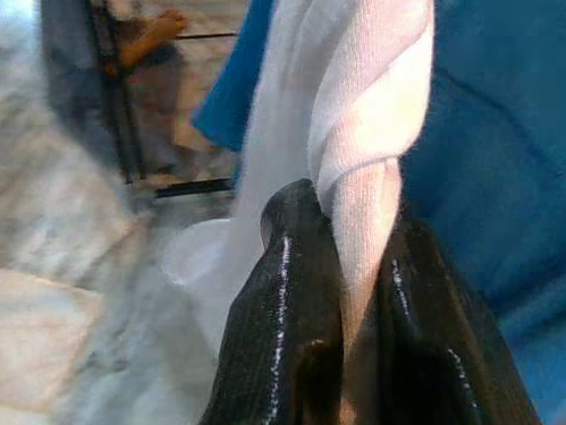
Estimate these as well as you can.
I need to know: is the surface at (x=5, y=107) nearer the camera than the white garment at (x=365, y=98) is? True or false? False
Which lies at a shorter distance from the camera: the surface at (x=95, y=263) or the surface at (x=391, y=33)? That's the surface at (x=391, y=33).
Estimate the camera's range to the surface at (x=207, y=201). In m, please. About 0.971 m from the camera.
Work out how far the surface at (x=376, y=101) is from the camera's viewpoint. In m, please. Roughly 0.070 m.
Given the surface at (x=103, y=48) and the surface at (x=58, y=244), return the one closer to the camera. The surface at (x=103, y=48) is nearer.
